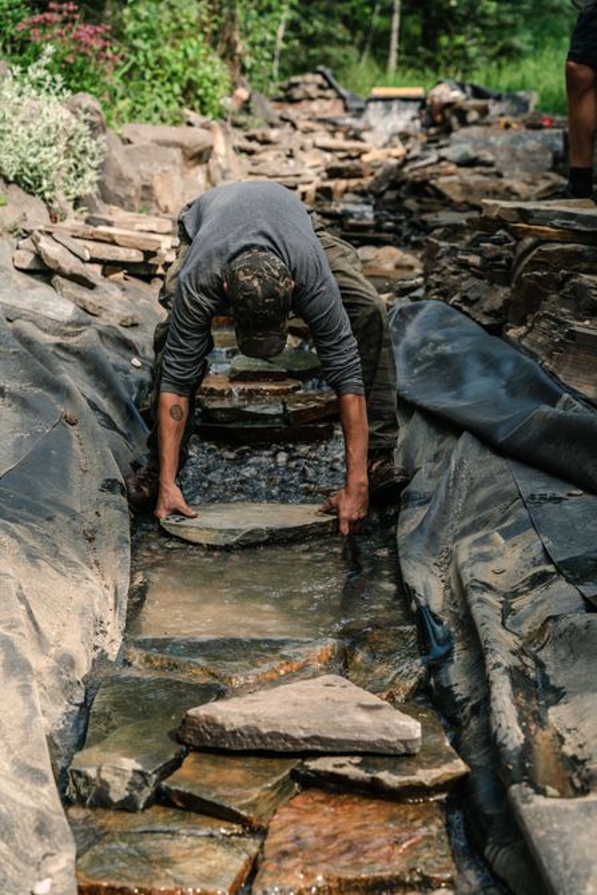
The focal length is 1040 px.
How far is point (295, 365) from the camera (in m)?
6.60
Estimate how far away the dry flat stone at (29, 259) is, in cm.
686.3
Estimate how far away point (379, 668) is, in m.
3.16
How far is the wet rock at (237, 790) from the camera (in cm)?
244.5
